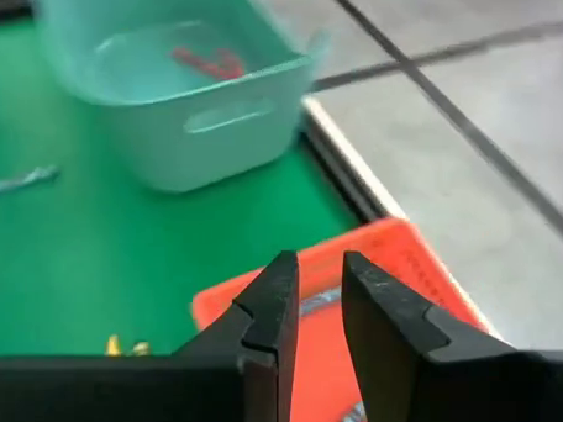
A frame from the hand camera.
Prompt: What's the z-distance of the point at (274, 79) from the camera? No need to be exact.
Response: Close to 0.27m.

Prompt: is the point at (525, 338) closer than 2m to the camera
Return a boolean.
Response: true

